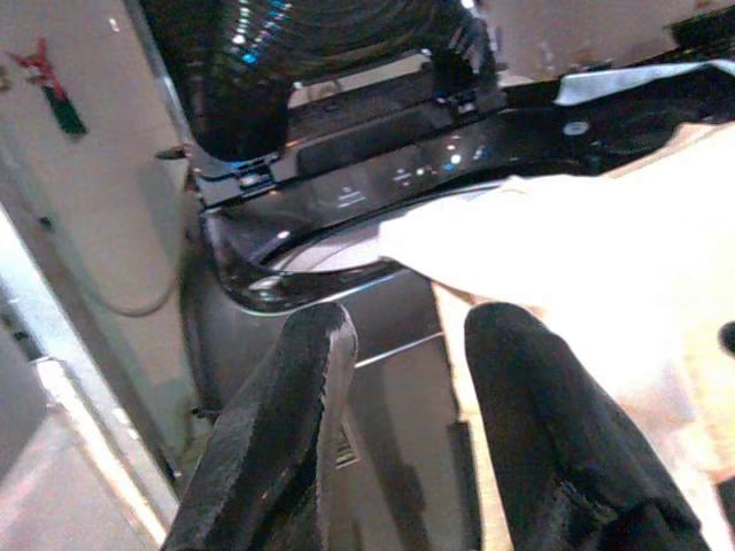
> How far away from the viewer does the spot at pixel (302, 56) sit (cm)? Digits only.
58.3
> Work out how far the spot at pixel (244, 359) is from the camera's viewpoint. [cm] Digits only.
30.2
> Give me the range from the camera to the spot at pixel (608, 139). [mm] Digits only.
533
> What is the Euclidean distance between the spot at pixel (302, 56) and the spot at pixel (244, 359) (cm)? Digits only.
43.5
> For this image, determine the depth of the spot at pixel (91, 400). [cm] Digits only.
25.8
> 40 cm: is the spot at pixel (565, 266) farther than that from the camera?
No.
